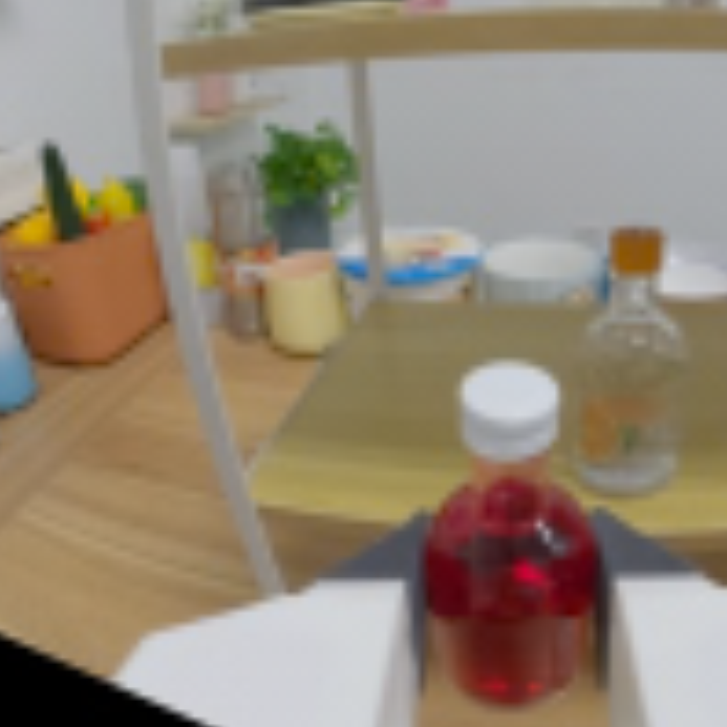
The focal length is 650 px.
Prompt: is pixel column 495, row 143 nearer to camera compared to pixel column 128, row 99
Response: no

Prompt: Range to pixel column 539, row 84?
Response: It's roughly 175.3 centimetres from the lens.

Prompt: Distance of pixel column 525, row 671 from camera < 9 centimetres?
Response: no

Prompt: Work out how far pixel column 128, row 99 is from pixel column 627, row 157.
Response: 144.5 centimetres or so.

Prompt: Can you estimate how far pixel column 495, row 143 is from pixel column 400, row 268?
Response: It comes to 146.5 centimetres.

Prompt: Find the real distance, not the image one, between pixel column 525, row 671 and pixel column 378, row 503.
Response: Roughly 12.9 centimetres.

